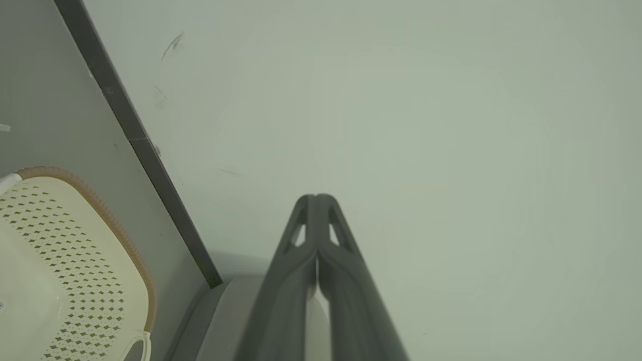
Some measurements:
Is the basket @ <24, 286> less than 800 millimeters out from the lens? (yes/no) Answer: Yes
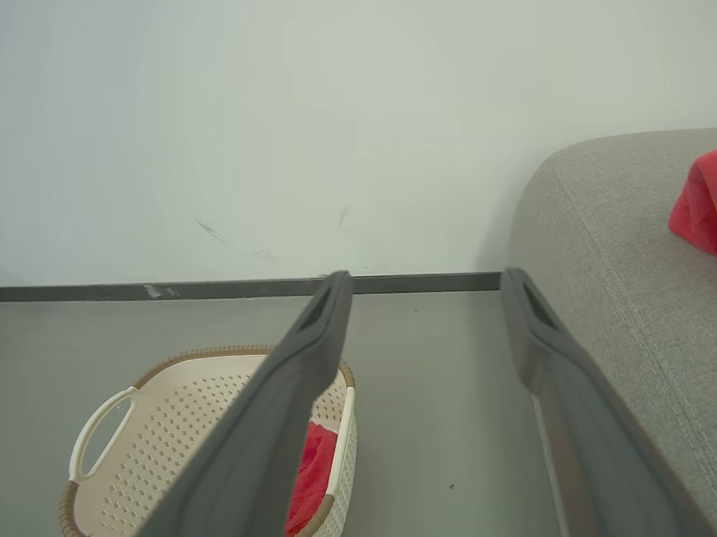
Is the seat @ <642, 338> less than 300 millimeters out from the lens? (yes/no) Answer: Yes
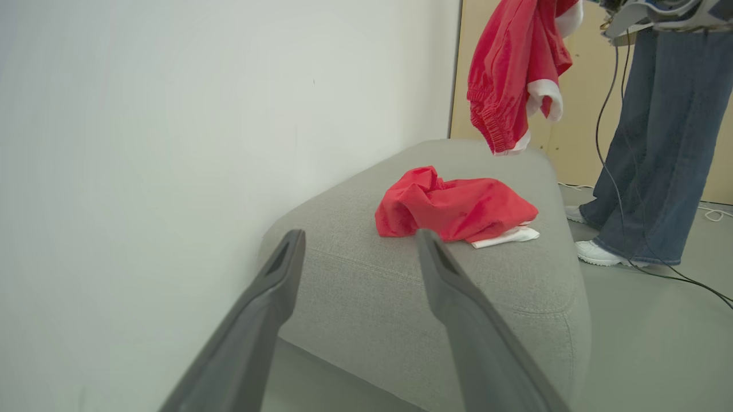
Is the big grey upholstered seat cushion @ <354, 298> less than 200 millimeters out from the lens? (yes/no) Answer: No
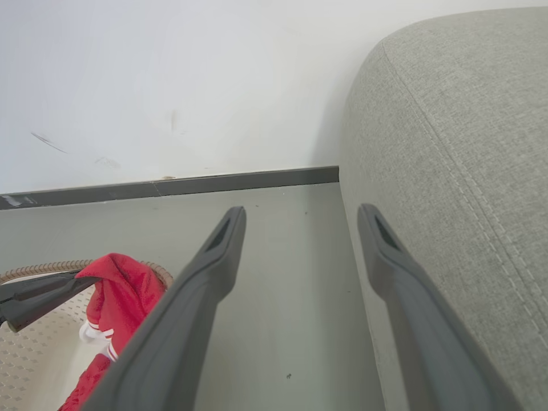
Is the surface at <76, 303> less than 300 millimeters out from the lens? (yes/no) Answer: No
